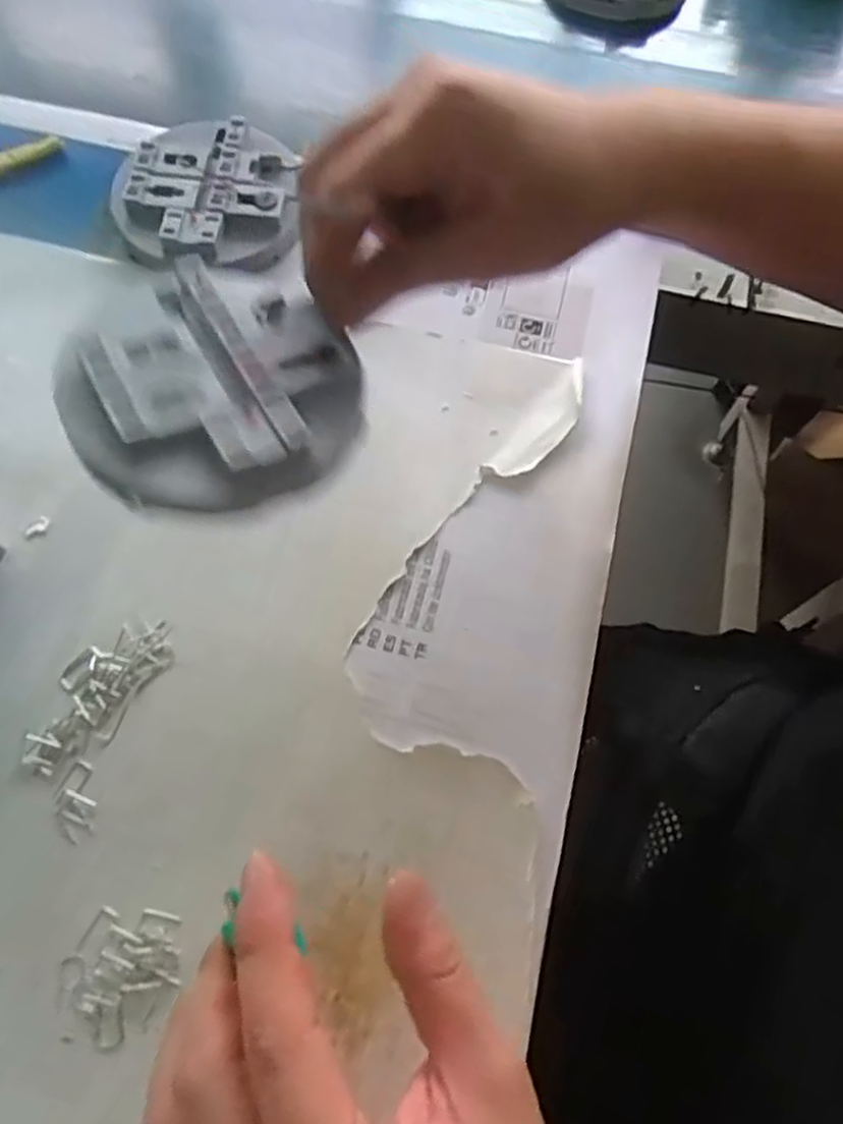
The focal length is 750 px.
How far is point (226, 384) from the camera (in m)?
0.25
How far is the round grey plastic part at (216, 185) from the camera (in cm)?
41.5
